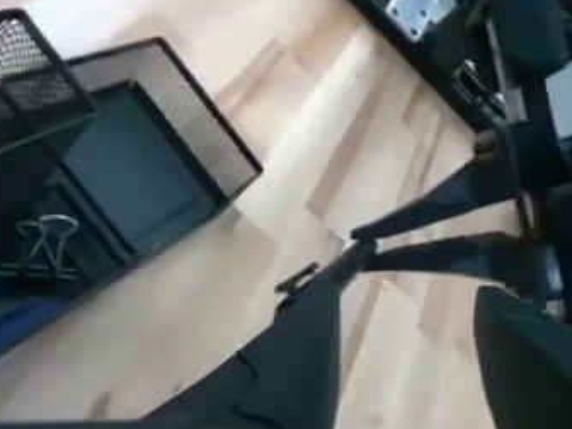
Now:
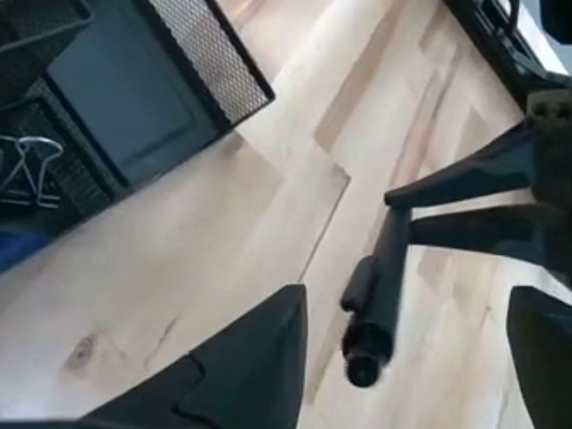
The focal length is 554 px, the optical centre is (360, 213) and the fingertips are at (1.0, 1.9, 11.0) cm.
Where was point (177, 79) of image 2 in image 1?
[179, 163]
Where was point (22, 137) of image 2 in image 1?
[43, 216]
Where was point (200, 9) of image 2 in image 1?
[194, 102]
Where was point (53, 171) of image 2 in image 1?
[70, 248]
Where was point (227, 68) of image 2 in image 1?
[221, 151]
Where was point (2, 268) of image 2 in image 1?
[28, 332]
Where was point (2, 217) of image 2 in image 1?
[27, 288]
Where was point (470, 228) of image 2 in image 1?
[427, 253]
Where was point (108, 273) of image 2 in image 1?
[121, 336]
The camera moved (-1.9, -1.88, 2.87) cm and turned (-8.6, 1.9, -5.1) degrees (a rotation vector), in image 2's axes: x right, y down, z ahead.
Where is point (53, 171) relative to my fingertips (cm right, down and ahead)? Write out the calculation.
In image 1: (70, 248)
Lens distortion: small
With the camera's turn undone = (70, 248) rotated by (8.6, -1.9, 5.1) degrees = (46, 137)
Disparity in y = 137 - 171 = -34 px
Pixels from centre = 137 - 213 = -76 px
Depth = (focal length · move down - pixels from centre · move ahead) / disparity = (554 · (-1.88) - (-76) · 2.87) / (-34) = (-1041.52 - (-218.12)) / (-34) = -823.4 / (-34) = 24.2 cm
Right of the camera ≈ -13.6 cm
Down from the camera ≈ -1.9 cm
Offset = (right, down, depth) - fingertips = (-13.6, -1.9, 24.2) - (1.0, 1.9, 11.0) = (-14.6, -3.8, 13.2) cm
Between the fingers? no
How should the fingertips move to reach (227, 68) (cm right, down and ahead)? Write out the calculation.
In image 1: (221, 151)
Lens distortion: small
With the camera's turn undone = (221, 151) rotated by (8.6, -1.9, 5.1) degrees = (207, 50)
Disparity in x = 207 - 227 = -20 px
Pixels from centre = 207 - 360 = -153 px
Depth = (focal length · move right - pixels from centre · move ahead) / disparity = (554 · (-1.9) - (-153) · 2.87) / (-20) = (-1052.6 - (-439.11)) / (-20) = -613.49 / (-20) = 30.7 cm
Right of the camera = (x - centre x) · depth / focal length = (227 - 360) · 30.7 / 554 = -7.4 cm
Down from the camera = (y - centre y) · depth / focal length = (68 - 213) · 30.7 / 554 = -8.0 cm
Offset = (right, down, depth) - fingertips = (-7.4, -8.0, 30.7) - (1.0, 1.9, 11.0) = (-8.4, -9.9, 19.7) cm
Between the fingers? no
